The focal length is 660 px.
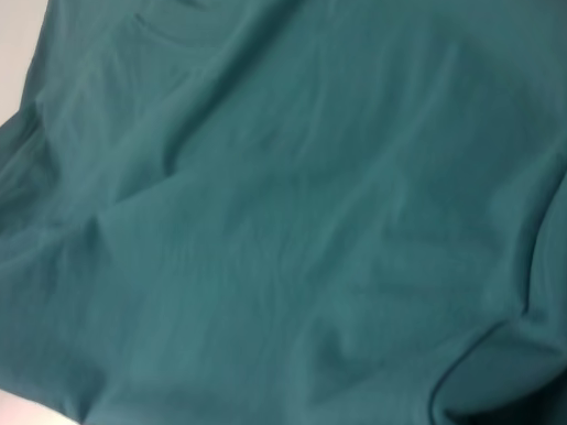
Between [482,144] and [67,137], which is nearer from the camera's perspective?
[482,144]

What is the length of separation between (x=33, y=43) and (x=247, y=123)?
36.3 cm

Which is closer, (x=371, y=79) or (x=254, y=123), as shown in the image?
(x=371, y=79)

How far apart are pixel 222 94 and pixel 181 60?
6.3 cm

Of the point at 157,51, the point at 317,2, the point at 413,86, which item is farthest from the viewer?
the point at 157,51

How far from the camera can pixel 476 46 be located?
27.8 centimetres

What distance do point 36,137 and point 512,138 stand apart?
0.420 m

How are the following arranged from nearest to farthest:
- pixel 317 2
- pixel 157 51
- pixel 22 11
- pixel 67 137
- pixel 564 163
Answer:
pixel 564 163, pixel 317 2, pixel 157 51, pixel 67 137, pixel 22 11

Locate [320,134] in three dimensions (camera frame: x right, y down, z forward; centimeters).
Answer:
(1.9, -3.9, 33.0)

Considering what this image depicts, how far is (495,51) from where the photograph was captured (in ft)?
0.890

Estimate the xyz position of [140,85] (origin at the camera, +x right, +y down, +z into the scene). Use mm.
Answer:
(-99, -88, 465)

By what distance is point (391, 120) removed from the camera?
30.6 centimetres

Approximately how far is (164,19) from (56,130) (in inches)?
5.70

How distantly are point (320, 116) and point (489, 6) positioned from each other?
0.314ft

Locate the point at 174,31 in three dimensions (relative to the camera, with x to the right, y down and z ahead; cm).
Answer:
(-7.3, -12.1, 44.8)

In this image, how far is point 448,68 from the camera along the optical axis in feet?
0.935

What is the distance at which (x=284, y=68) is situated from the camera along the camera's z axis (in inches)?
14.09

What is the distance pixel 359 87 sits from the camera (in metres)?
0.319

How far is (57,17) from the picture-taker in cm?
58.6

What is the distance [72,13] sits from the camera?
1.867 ft

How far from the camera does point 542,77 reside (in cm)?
25.6

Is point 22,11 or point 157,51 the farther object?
point 22,11

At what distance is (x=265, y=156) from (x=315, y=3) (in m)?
0.084
